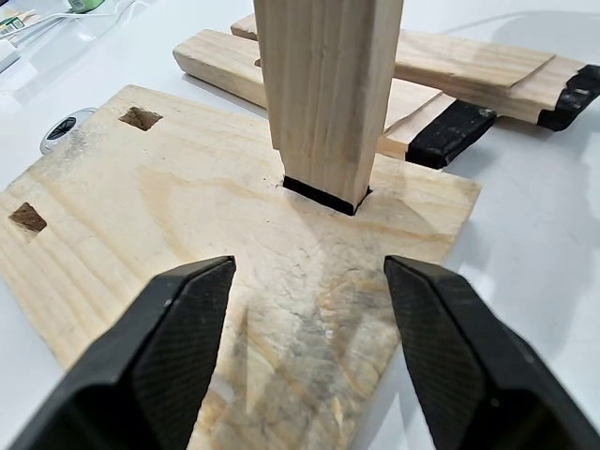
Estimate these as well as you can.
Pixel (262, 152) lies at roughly 14.8 cm from the camera.
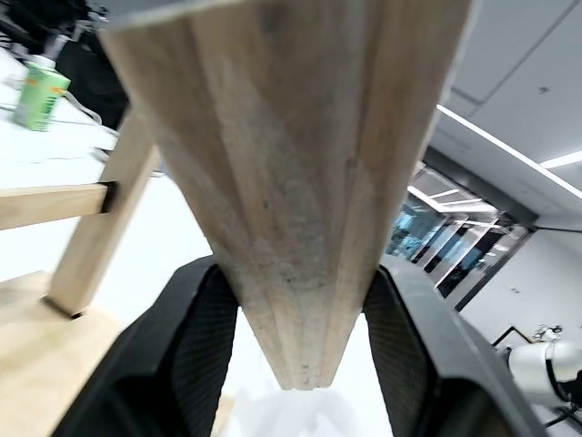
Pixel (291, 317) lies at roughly 8.5 cm from the camera.
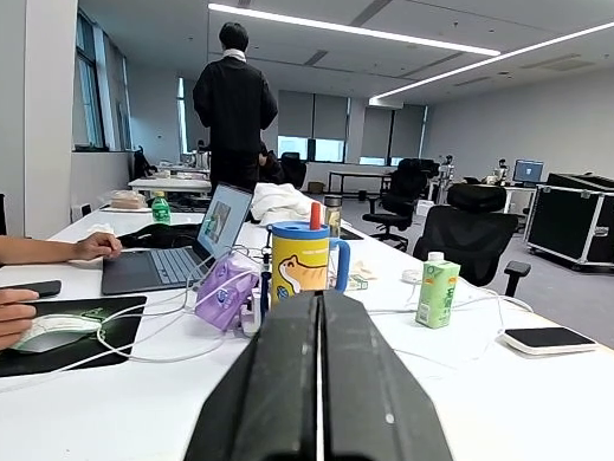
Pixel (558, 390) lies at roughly 47.7 cm from the camera.
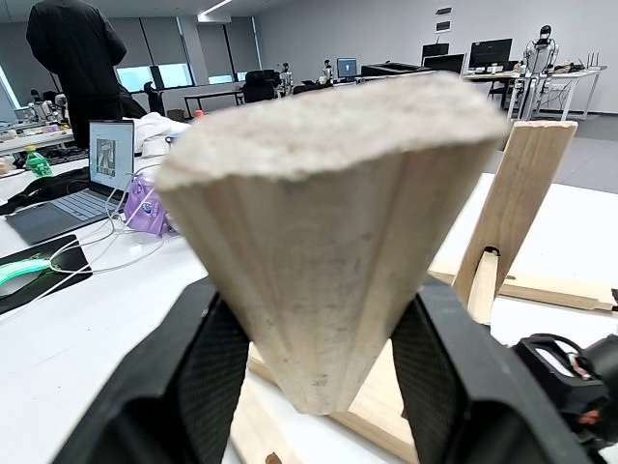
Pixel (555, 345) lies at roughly 18.1 cm from the camera.
